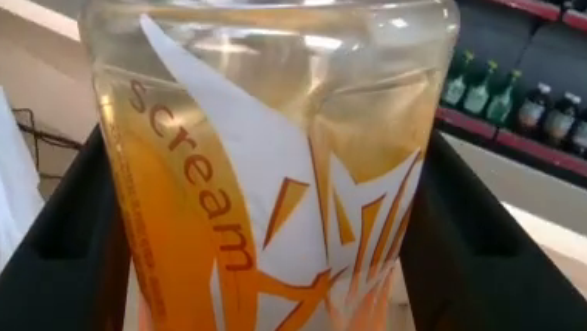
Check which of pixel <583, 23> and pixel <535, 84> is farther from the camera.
pixel <535, 84>
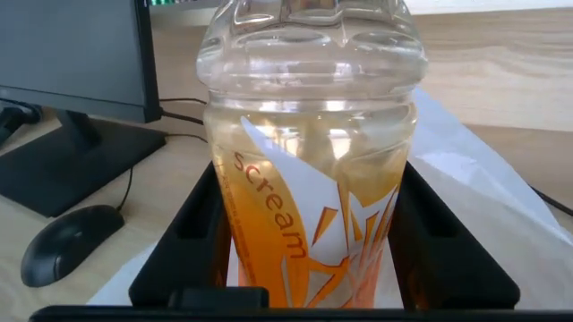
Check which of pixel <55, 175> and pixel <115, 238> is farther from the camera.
pixel <55, 175>
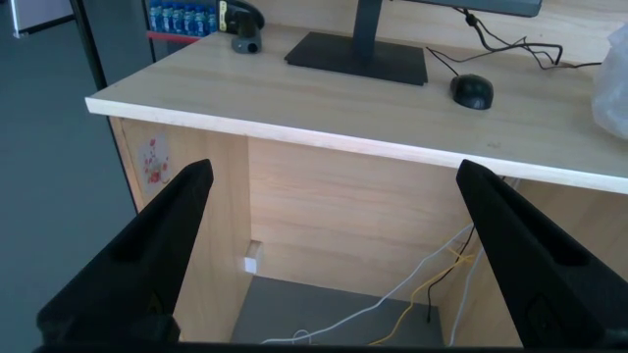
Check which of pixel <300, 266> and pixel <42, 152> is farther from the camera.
pixel <42, 152>
